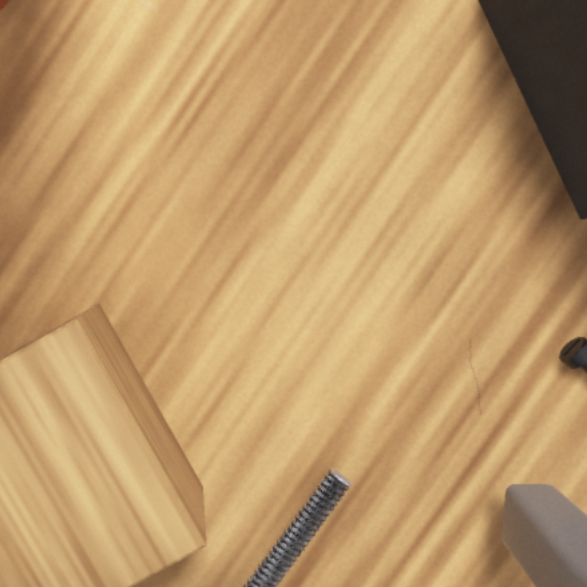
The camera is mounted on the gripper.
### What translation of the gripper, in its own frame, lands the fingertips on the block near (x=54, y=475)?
Left: 24 millimetres; up: 16 millimetres; back: 22 millimetres

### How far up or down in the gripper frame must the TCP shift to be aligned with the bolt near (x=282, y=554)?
Down: 8 millimetres

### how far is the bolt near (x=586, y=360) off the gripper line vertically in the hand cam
Up: 26 millimetres

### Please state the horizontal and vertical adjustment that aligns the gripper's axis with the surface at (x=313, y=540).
Right: 17 millimetres; down: 9 millimetres

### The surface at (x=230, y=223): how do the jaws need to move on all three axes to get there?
Right: 1 millimetre; up: 49 millimetres; forward: 12 millimetres

